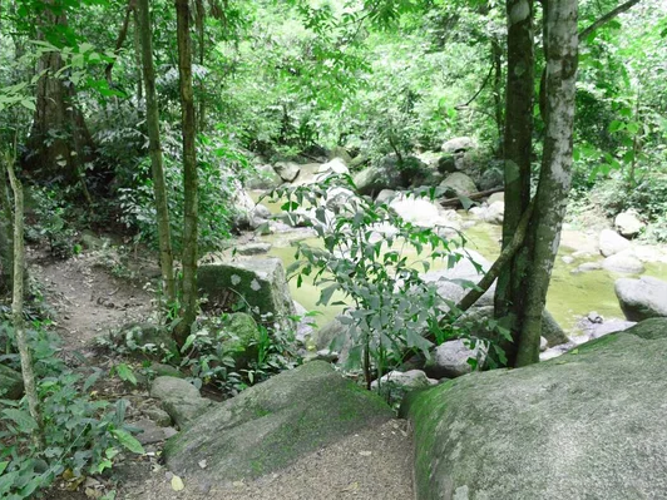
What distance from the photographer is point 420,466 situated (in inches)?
81.5

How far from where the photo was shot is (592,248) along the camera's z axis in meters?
10.5

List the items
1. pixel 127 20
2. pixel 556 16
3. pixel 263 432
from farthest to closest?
pixel 127 20
pixel 556 16
pixel 263 432

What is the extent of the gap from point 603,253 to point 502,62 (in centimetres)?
685

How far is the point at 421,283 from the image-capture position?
2808 mm

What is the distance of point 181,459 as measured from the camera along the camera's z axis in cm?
243

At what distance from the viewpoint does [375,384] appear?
3704mm

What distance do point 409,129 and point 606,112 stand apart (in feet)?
20.3

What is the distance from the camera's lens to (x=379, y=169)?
1654 cm

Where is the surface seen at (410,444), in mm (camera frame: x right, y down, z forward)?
(381, 961, 2474)

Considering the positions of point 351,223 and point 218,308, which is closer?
point 351,223

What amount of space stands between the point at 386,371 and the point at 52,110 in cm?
697

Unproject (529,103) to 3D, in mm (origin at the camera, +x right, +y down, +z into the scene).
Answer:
(1385, -1036, 3535)

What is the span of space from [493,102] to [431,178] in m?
3.24

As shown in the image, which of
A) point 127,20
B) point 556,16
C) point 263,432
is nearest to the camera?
point 263,432

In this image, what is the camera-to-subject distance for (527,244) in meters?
3.42

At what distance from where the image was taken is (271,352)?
4569mm

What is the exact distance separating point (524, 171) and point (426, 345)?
1.81m

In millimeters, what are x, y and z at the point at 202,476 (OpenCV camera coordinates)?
(-614, 1063, 2342)

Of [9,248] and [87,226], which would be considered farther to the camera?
[87,226]

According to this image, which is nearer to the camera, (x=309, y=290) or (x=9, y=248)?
(x=9, y=248)

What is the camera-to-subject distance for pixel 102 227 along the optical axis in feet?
24.0

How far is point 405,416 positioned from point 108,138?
6130 mm
